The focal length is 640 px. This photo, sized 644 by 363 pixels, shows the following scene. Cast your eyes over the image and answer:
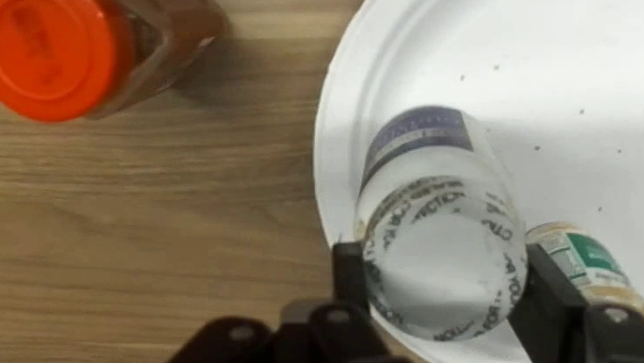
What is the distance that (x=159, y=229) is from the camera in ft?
1.025

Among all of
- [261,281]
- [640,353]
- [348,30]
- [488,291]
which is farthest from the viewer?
[261,281]

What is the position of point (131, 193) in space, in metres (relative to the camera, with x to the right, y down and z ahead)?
(-0.091, 0.006, 0.308)

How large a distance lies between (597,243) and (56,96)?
0.705 ft

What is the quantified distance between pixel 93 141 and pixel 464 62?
0.569ft

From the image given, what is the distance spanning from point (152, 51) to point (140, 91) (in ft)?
0.065

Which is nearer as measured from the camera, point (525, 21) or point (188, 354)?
point (188, 354)

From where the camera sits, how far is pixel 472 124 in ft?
0.705

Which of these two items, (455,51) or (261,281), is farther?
(261,281)

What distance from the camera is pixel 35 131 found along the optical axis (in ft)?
1.001

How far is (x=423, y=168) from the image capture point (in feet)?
0.559

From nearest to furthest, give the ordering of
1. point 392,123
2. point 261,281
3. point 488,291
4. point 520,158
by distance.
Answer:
point 488,291 → point 392,123 → point 520,158 → point 261,281

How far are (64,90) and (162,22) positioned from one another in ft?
0.139

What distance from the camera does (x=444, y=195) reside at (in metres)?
0.156

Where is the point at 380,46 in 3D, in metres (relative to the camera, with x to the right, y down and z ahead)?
(0.024, -0.055, 0.261)

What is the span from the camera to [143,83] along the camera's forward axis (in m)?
0.215

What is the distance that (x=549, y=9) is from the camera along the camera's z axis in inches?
10.28

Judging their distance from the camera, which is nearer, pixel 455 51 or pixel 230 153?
pixel 455 51

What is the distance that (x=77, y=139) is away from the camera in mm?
304

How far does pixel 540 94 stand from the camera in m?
0.272

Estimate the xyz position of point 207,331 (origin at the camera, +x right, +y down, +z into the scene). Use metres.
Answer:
(-0.021, 0.028, 0.119)

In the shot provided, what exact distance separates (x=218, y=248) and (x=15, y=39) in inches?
6.02

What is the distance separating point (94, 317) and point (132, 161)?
8.9 centimetres
